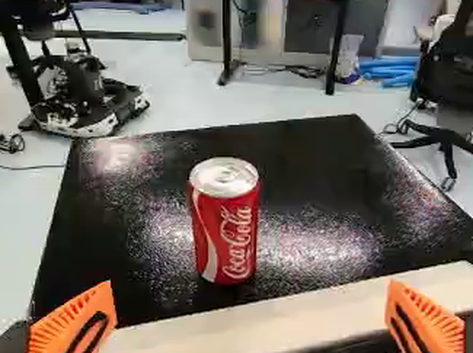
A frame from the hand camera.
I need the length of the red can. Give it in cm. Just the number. 11.3
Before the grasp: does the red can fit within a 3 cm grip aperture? nope
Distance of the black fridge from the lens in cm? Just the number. 41.0
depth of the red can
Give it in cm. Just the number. 27.7
